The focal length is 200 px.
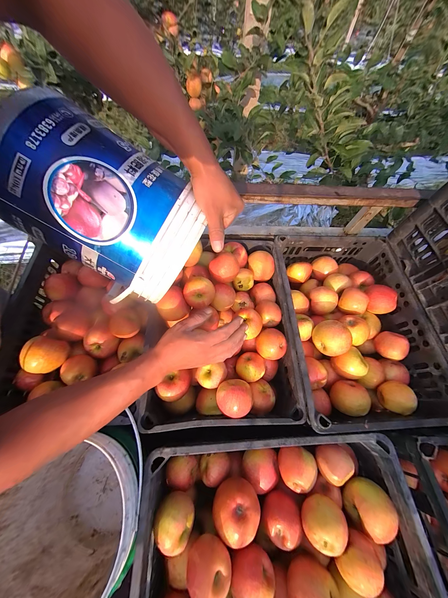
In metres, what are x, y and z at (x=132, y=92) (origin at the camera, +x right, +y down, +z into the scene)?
(-0.120, -0.270, 0.261)

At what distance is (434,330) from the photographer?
0.499m

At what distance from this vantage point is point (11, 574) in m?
0.341

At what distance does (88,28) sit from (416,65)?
6.958 feet

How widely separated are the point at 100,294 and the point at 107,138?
0.419 metres

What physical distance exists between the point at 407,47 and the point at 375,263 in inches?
67.94

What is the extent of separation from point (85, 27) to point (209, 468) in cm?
71.5

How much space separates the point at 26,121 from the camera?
9.74 inches

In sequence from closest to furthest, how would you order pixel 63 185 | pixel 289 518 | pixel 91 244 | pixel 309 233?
pixel 63 185, pixel 91 244, pixel 289 518, pixel 309 233

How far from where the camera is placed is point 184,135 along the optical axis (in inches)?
11.05

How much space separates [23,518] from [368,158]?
1.824 m

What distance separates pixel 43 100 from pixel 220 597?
0.762m

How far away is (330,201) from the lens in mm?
524

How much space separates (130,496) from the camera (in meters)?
0.332

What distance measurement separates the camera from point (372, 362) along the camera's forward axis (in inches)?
21.08

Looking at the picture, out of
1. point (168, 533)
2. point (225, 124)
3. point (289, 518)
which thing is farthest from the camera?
point (225, 124)

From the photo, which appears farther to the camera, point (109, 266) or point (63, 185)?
point (109, 266)

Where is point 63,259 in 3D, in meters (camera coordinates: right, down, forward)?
(-0.499, -0.123, 0.622)

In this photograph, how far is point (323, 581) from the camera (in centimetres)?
33.7

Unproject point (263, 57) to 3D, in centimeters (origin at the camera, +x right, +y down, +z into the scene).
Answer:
(22.4, -137.9, 114.0)

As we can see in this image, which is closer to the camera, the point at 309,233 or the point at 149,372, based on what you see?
the point at 149,372

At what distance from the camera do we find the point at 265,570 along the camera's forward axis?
35.2cm

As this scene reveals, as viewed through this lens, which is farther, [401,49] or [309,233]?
[401,49]
